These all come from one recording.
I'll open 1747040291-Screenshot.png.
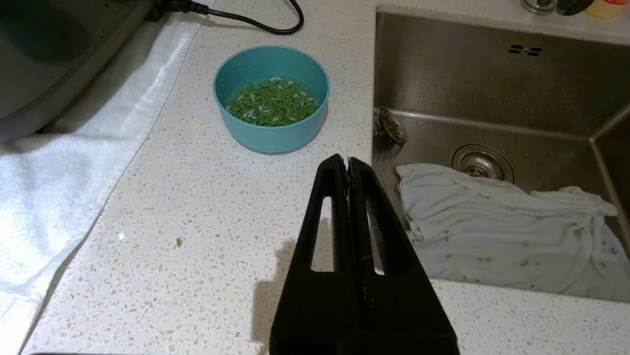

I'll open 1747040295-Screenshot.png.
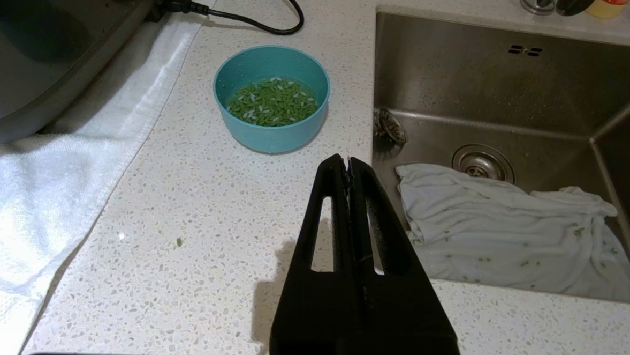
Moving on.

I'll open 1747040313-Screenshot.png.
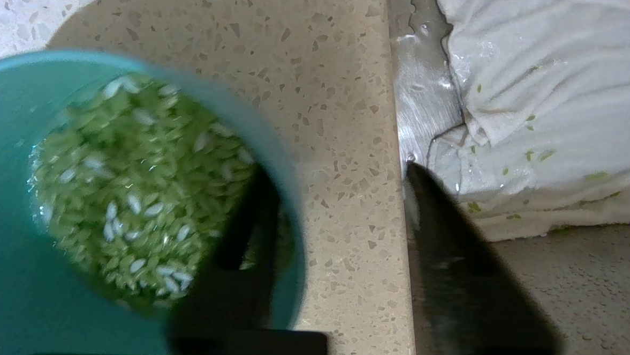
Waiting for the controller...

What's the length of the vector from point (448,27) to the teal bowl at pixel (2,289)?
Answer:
13.7in
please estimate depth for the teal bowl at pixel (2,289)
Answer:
4.9in
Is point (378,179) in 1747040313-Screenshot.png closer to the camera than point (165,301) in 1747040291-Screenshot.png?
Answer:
Yes
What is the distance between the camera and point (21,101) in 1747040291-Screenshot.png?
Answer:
10.0in
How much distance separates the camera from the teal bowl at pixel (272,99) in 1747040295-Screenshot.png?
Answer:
13.8in
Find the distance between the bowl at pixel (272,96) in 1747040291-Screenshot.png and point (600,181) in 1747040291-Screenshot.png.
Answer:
22.6in
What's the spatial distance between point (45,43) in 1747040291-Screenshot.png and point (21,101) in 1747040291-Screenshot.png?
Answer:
1.9in
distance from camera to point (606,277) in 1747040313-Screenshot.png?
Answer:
11.5in
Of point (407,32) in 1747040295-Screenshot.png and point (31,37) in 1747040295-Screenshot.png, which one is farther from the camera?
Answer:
Point (407,32) in 1747040295-Screenshot.png
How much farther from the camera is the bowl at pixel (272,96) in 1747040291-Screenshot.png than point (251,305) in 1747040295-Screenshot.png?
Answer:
3.4in
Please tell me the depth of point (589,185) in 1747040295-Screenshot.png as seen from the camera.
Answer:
22.4in
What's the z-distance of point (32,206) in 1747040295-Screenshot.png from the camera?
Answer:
11.7in
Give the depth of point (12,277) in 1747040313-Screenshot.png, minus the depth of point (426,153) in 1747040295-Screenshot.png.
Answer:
-17.8in
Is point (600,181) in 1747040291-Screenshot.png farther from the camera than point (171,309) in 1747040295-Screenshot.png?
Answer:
Yes
